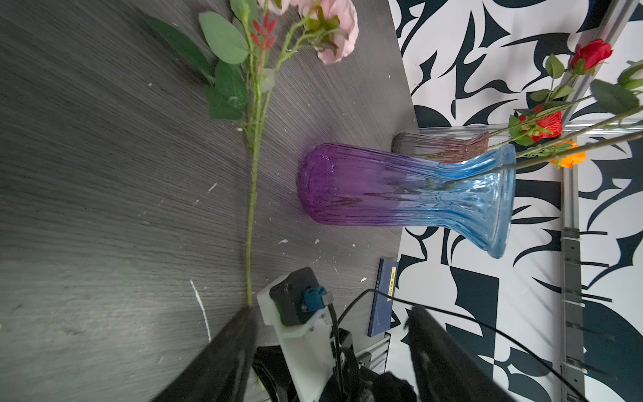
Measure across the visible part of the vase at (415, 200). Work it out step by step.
True size ≈ 21.4 cm
Edge pixels: (300, 199), (512, 201)
Size in pixels = √((512 − 300)² + (201 − 199)²) = 212 px
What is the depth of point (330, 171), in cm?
27.0
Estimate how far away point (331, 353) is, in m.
0.205
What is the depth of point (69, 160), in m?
0.127
